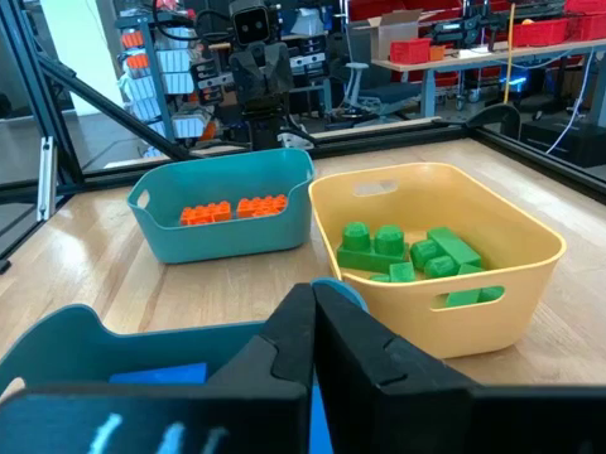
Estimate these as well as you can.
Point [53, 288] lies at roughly 16 inches from the camera.
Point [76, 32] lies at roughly 174 inches from the camera.
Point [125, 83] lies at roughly 98 inches from the camera.
